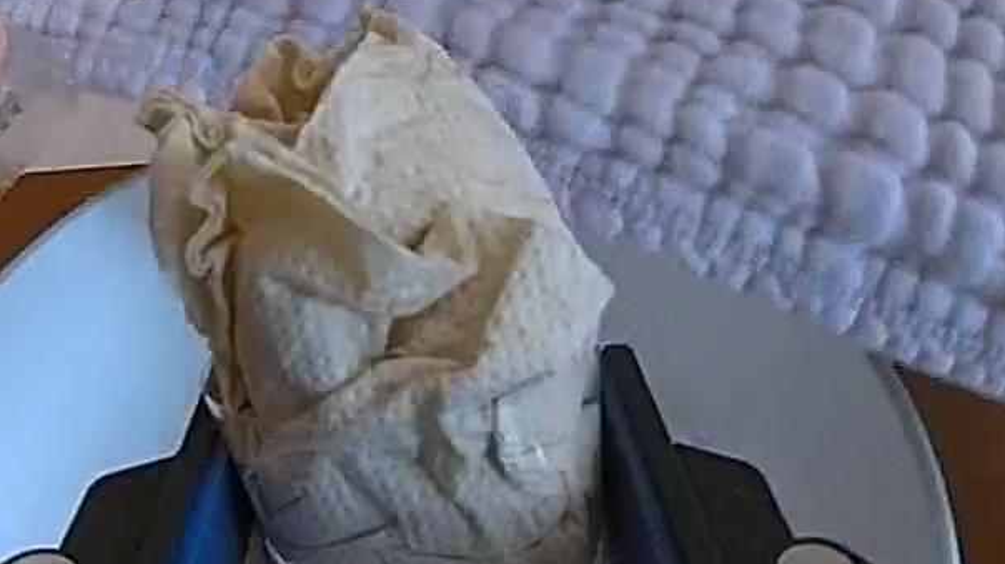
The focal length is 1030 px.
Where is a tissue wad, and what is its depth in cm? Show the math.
Location: (405, 336)
Endpoints: (213, 397), (599, 329)
Size in the image = √((599 - 213)² + (397 - 329)²) = 392 px
Physical size ≈ 3.9 cm
Depth = focal length × physical size / size in the image = 1030 × 3.9 / 392 = 10.2 cm
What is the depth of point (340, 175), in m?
0.095
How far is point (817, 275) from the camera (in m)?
0.162
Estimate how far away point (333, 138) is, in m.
0.097
